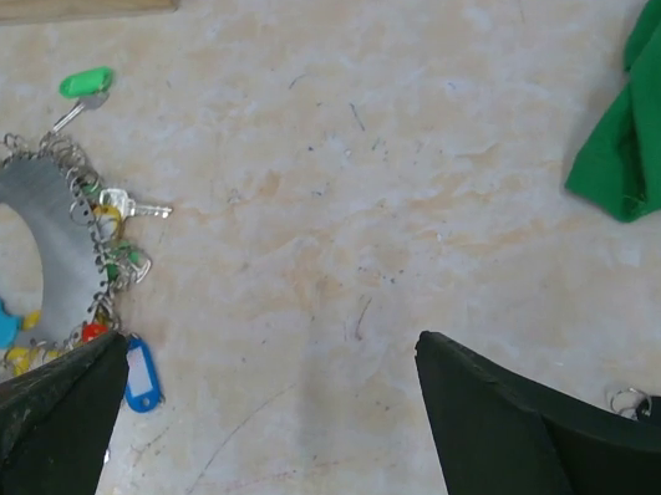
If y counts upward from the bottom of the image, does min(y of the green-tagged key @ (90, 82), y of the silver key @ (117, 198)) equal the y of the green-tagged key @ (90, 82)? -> no
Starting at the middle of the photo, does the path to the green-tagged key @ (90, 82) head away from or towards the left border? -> towards
